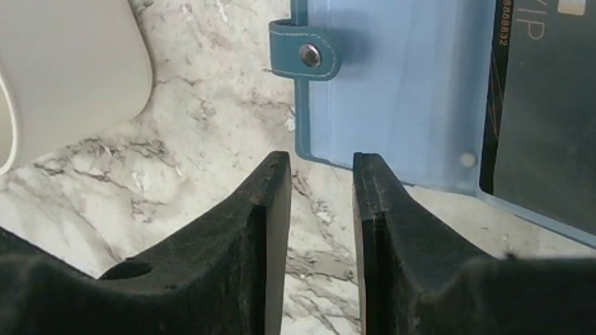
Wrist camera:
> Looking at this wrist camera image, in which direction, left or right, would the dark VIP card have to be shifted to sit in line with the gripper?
Left.
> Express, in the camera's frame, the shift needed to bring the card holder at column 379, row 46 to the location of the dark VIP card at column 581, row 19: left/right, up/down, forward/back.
Right by 59 millimeters, then up by 4 millimeters, then back by 43 millimeters.
